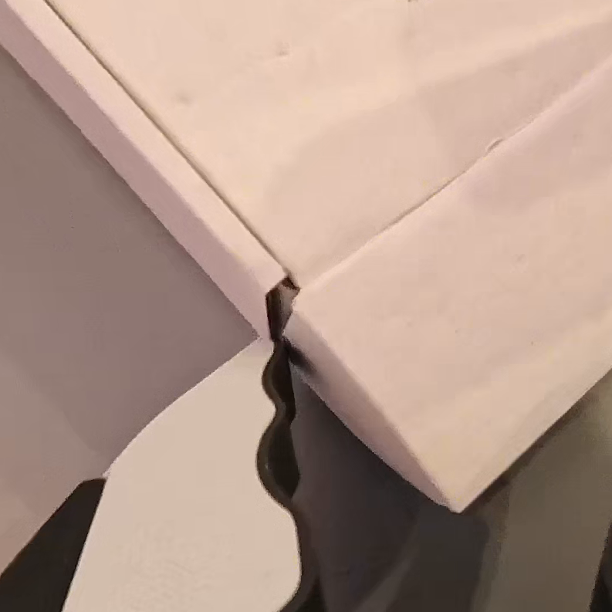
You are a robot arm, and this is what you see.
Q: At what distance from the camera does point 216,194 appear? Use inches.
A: 4.7
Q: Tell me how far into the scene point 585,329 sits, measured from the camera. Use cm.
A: 12.0
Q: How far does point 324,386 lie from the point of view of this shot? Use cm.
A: 13.0
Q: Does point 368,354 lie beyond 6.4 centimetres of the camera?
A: yes
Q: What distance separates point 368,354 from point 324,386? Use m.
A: 0.019
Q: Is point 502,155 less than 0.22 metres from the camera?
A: yes
